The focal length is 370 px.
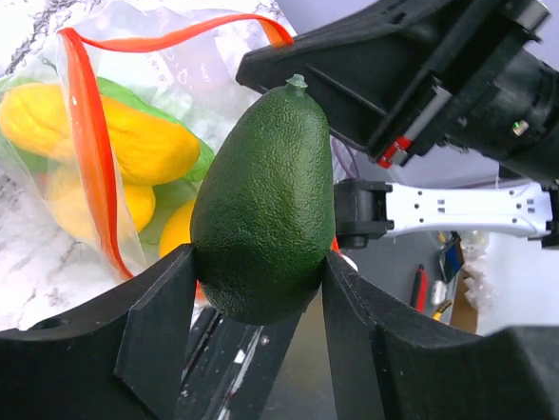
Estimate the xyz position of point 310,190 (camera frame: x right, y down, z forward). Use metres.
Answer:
(0.011, -0.007, 0.128)

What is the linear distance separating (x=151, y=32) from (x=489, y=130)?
1.290 ft

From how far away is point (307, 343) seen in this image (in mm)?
551

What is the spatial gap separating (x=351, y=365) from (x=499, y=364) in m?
0.055

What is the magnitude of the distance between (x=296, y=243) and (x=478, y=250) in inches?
106.45

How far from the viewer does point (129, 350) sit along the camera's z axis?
7.9 cm

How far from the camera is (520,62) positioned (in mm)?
184

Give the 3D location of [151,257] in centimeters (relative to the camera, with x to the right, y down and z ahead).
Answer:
(-10.5, 3.9, 30.4)

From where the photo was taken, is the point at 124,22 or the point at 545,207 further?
the point at 545,207

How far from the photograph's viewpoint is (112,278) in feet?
1.196

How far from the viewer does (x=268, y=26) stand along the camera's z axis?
0.188 metres

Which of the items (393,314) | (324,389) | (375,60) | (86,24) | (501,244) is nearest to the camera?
(393,314)

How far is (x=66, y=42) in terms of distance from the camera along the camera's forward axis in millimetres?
124

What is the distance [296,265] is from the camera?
12.8 centimetres

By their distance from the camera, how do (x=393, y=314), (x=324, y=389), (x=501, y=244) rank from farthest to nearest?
(x=501, y=244) > (x=324, y=389) > (x=393, y=314)

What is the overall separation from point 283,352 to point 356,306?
0.463m

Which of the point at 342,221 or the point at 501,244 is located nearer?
the point at 342,221

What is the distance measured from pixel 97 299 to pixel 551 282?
8.625 ft

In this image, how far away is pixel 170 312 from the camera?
108mm

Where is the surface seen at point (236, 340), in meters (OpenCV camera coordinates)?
(-0.055, 0.164, 0.467)

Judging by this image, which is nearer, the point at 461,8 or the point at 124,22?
the point at 461,8

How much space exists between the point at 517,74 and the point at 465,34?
41 millimetres

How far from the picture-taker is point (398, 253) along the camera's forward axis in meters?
0.769
